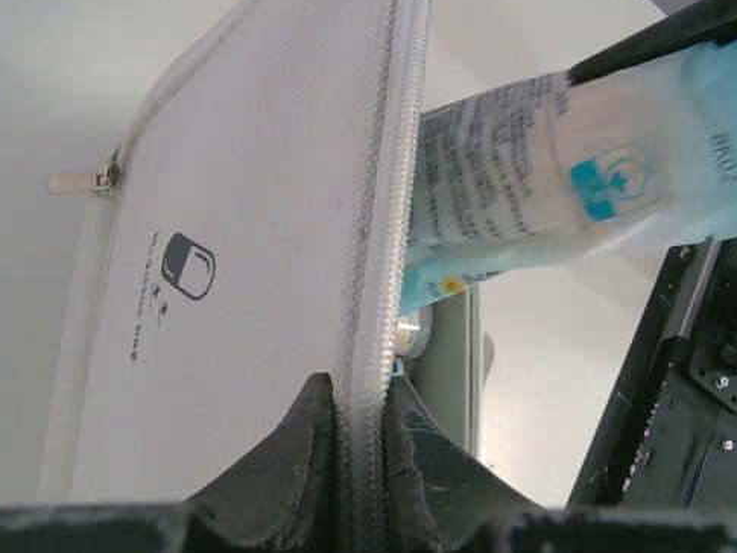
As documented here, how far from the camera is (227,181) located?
0.672 ft

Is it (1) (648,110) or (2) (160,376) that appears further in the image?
(2) (160,376)

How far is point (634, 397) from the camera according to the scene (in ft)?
1.76

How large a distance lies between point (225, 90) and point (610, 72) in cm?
12.7

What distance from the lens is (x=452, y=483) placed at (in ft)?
0.27

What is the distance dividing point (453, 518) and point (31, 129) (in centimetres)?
42.3

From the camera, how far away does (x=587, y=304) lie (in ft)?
1.77

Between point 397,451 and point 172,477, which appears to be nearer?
point 397,451

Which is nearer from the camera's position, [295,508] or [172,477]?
[295,508]

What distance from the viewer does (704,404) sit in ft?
1.80

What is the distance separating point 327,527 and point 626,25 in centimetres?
68.2

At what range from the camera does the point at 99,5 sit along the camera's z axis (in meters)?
0.45

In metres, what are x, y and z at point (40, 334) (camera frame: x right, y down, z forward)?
(-0.191, 0.034, 0.378)

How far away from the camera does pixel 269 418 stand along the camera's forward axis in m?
0.16

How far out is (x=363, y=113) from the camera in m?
0.15

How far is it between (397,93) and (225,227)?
7.4 centimetres

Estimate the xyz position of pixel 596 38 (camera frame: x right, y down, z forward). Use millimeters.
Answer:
(218, -227, 638)
